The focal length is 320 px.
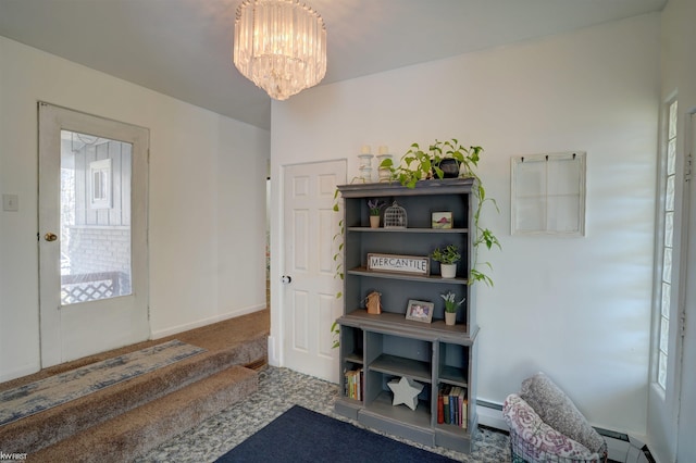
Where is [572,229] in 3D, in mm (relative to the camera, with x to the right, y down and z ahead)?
(1468, -11, 2088)

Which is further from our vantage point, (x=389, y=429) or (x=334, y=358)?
(x=334, y=358)

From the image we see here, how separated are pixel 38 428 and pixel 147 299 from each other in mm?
1529

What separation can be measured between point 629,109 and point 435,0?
136 centimetres

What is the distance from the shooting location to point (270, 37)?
152 centimetres

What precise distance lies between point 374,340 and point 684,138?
2.18 meters

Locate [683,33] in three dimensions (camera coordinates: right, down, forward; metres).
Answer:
(1.70, -1.00, 1.62)

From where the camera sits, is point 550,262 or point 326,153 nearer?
point 550,262

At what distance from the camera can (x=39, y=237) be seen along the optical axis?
2561mm

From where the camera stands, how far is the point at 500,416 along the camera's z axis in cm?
229

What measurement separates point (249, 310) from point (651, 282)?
4085mm

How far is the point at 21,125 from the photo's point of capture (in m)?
2.46

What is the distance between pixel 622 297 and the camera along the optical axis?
199 cm

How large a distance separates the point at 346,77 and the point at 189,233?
7.97 ft

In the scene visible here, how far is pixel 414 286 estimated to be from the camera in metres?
2.52

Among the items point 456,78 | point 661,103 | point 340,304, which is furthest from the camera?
point 340,304

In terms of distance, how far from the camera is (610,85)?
78.8 inches

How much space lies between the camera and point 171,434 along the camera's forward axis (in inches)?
85.3

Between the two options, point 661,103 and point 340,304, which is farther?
point 340,304

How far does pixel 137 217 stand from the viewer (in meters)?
3.20

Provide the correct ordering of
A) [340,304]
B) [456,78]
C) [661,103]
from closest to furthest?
[661,103] < [456,78] < [340,304]

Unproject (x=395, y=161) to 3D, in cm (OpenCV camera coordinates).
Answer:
(39, -58, 264)

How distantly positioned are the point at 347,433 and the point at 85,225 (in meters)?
2.83
